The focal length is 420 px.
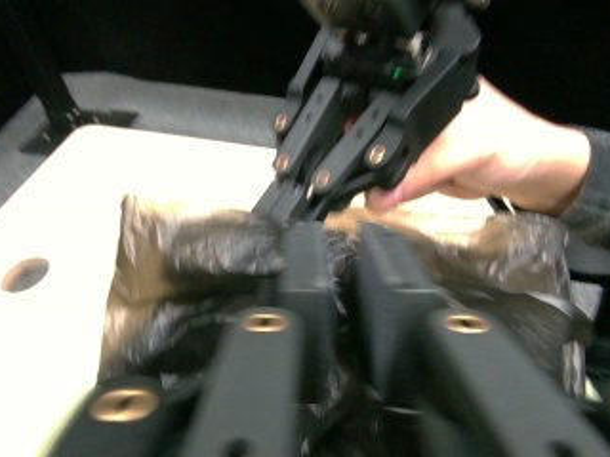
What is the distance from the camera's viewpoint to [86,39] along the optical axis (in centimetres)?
141.0

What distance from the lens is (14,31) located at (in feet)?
4.25

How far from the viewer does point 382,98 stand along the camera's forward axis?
0.17m

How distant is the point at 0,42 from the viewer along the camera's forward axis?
1289 mm

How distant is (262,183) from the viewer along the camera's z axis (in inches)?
20.22

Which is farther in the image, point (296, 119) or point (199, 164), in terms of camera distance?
point (199, 164)

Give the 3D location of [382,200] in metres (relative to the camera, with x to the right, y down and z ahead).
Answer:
(0.033, -0.012, 0.178)

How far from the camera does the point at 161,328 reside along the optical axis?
4.33 inches

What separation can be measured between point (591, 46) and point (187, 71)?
1.20 metres

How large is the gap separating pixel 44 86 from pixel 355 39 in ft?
5.39

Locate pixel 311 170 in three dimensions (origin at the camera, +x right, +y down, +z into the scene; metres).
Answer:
(0.003, -0.024, 0.175)

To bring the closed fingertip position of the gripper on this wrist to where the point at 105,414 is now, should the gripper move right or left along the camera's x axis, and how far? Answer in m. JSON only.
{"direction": "left", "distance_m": 0.036}

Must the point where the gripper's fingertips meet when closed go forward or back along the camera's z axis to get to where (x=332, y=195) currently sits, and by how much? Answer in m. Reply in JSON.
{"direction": "forward", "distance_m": 0.051}

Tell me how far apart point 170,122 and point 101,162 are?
3.174 ft

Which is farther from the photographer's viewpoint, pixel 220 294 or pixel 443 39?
pixel 443 39

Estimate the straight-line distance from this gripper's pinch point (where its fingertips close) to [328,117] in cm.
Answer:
8.3

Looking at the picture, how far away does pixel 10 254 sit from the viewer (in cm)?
44.4

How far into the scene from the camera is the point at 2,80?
1341mm

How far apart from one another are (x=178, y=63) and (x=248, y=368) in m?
1.55

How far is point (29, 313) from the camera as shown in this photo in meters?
0.40

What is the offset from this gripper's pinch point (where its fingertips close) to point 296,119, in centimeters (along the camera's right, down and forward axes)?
(-1.3, -5.5, 6.6)

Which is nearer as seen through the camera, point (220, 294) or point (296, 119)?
point (220, 294)

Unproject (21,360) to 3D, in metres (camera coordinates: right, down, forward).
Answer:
(-0.255, 0.119, 0.368)

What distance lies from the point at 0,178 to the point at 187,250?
1.73 m

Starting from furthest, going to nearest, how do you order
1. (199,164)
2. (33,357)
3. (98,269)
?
(199,164) > (98,269) > (33,357)

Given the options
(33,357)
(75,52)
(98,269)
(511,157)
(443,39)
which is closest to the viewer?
(443,39)

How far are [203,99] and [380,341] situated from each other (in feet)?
5.16
